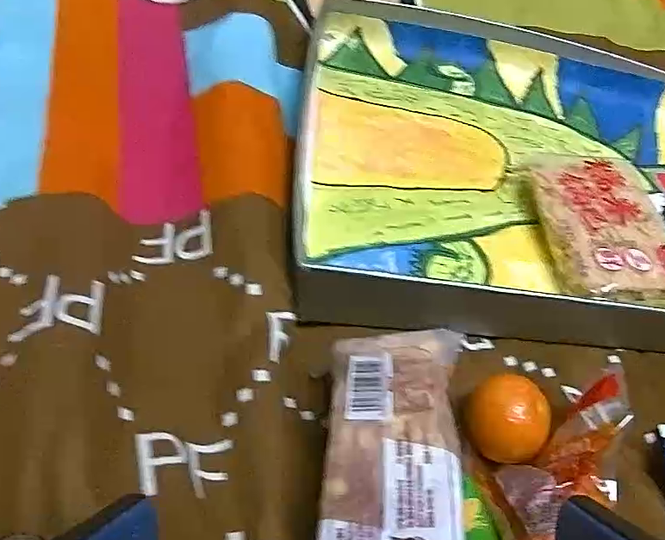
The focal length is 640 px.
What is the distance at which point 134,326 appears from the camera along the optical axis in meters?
0.221

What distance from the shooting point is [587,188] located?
1.067 ft

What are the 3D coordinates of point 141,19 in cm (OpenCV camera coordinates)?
(-11.5, -15.4, 35.4)

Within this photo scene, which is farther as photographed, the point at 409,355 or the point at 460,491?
the point at 409,355

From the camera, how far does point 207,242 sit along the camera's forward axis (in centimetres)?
26.1

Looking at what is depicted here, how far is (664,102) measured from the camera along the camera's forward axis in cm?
44.5

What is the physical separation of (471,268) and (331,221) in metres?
0.071

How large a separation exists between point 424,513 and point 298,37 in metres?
0.325

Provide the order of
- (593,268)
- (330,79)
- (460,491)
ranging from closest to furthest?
(460,491)
(593,268)
(330,79)

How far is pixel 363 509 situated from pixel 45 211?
0.563 ft

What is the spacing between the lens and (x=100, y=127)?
11.86 inches

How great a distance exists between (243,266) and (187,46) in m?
0.161

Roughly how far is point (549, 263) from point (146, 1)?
0.928 feet

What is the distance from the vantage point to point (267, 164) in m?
0.283

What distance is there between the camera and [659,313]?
0.256 metres

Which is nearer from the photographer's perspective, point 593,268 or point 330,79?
point 593,268

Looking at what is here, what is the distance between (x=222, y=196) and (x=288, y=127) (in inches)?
2.61

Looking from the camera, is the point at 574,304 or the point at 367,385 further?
the point at 574,304

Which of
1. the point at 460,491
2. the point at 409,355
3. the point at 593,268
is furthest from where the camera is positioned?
the point at 593,268

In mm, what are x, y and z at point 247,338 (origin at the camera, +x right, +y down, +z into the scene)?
(-31, 24, 228)

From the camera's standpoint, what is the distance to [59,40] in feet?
1.096

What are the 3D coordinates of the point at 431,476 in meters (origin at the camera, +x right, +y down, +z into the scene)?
(0.028, 0.057, 0.171)

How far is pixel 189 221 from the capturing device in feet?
0.886
